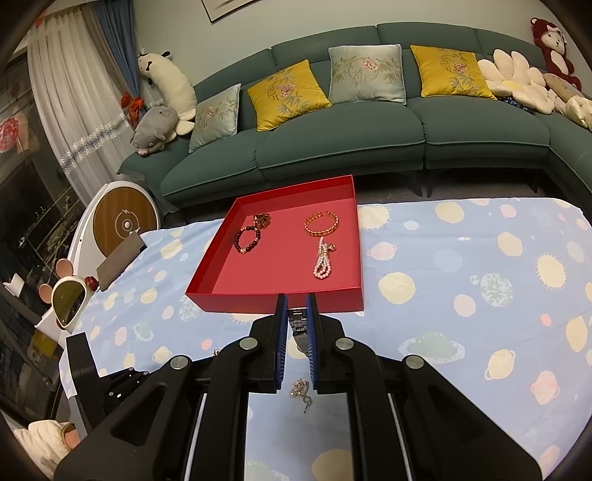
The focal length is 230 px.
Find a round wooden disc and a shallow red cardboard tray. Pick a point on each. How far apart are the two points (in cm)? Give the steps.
Round wooden disc: pixel (124, 211), depth ≈ 101.1 cm
Shallow red cardboard tray: pixel (229, 281), depth ≈ 35.7 cm
Gap across the image ≈ 89.0 cm
Depth gap = 101.1 − 35.7 = 65.4 cm
Total distance = √(gap across the image² + depth gap²) = √(89.0² + 65.4²) = 110.4 cm
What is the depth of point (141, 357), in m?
0.282
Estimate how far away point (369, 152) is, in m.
0.778
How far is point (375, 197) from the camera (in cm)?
102.8
